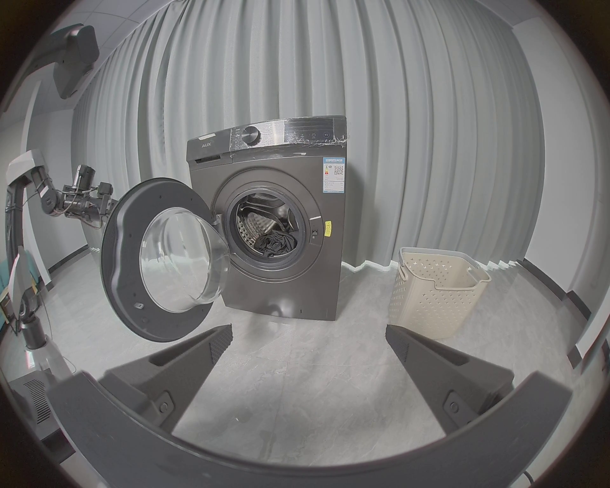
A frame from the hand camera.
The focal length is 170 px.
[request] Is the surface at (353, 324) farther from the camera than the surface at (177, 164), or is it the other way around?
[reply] The surface at (177, 164).
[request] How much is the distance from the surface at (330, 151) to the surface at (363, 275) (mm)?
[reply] 902 millimetres.
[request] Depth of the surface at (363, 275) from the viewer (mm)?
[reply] 1119 millimetres.
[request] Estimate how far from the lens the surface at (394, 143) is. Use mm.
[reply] 814 millimetres.
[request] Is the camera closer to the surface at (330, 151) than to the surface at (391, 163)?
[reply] Yep.
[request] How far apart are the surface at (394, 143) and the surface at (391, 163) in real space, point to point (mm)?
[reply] 120 millimetres.
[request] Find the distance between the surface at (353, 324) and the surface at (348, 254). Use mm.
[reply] 518 millimetres.
